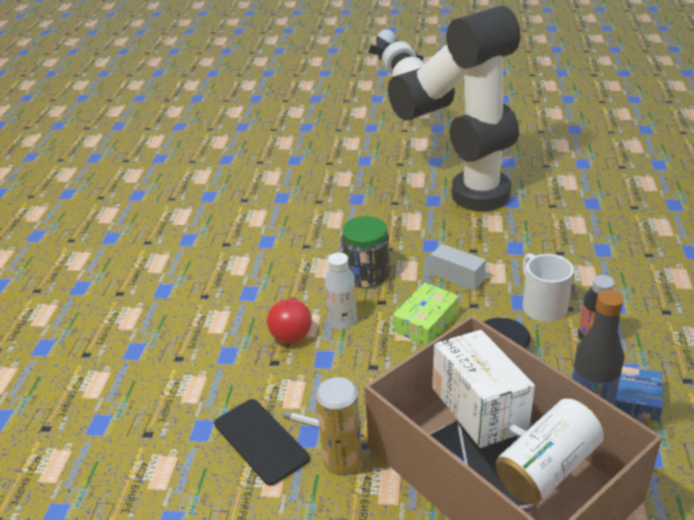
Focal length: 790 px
In this photo, of the box at <481, 387> and the mug at <544, 293>, the more distant one is the mug.
Checking the jar at <367, 250> against the phone at <261, 442>, the one with less depth is the phone.
The mug at <544, 293> and the box at <481, 387> are 0.34 m apart.
Depth-wise, the spot at <668, 198> exceeds the spot at <345, 280> by 0.30 m.
